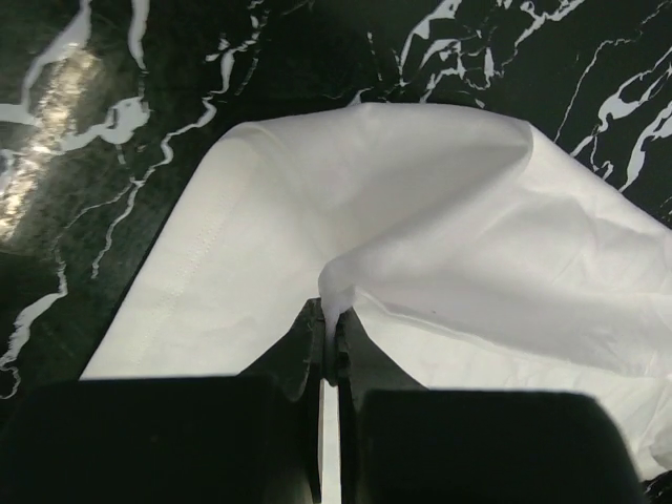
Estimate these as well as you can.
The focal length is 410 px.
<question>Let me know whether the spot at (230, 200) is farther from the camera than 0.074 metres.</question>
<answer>yes</answer>
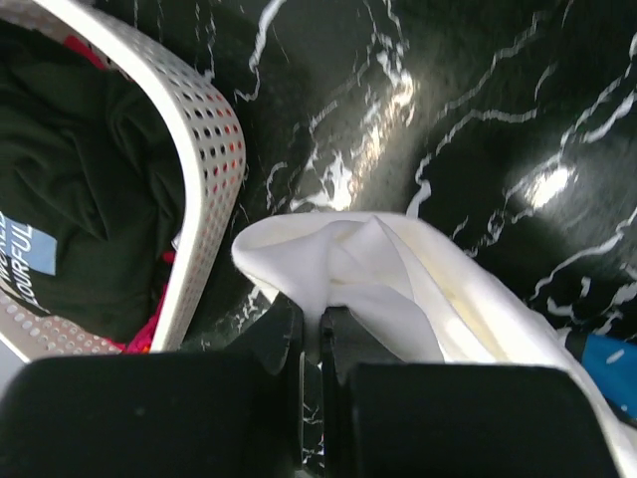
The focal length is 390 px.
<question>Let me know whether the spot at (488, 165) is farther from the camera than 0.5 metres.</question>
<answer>no</answer>
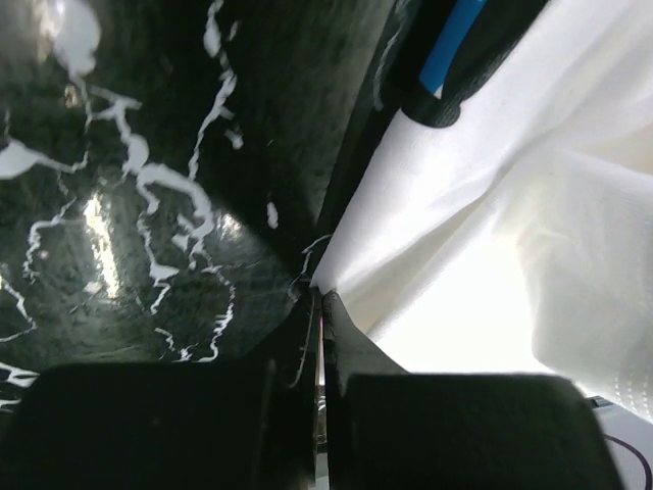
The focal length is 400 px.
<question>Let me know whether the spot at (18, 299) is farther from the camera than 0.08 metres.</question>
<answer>yes</answer>
